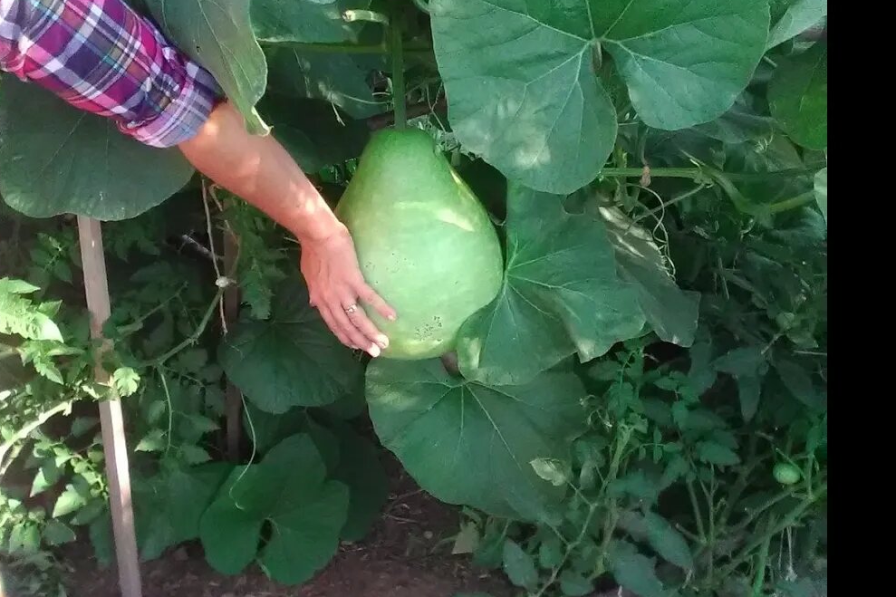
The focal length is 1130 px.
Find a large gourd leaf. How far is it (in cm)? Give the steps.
Location: (475, 432)
Edge pixels: (368, 399), (567, 460)
Apparent size = √((567 - 368)² + (460 - 399)²) = 208 px
True size ≈ 30.0 cm
Distance from the camera = focal length · true size / apparent size = 1130 · 30.0 / 208 = 163.0 cm
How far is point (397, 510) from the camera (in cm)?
199.1
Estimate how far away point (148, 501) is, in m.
1.709
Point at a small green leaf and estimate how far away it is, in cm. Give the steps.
Location: (289, 356)
Edge pixels: (225, 337), (362, 378)
Apparent size = √((362 - 225)² + (378 - 337)²) = 143 px
True size ≈ 21.9 cm
Distance from the camera = focal length · true size / apparent size = 1130 · 21.9 / 143 = 173.1 cm
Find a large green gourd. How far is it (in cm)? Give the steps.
Location: (420, 242)
Edge pixels: (392, 130), (446, 351)
Apparent size = √((446 - 392)² + (351 - 130)²) = 228 px
True size ≈ 27.9 cm
Distance from the camera = focal length · true size / apparent size = 1130 · 27.9 / 228 = 138.3 cm
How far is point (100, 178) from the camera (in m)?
1.411
